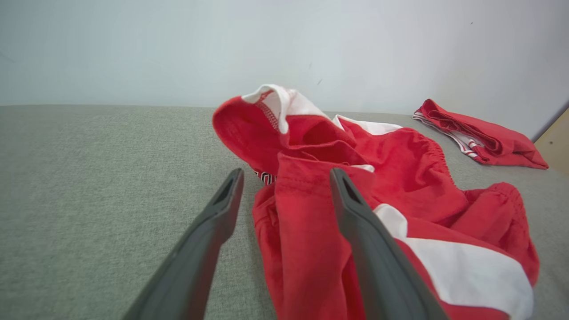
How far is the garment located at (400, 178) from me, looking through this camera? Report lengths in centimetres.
Roughly 22.2 cm.
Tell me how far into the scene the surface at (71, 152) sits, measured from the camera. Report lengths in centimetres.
Close to 19.3 cm.
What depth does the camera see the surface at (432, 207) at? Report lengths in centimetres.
Depth: 17.7 cm.
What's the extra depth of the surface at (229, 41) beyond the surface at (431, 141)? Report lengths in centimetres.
Depth difference is 16.7 cm.
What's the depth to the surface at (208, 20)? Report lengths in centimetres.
Roughly 37.3 cm.
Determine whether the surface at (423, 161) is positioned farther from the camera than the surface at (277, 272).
yes
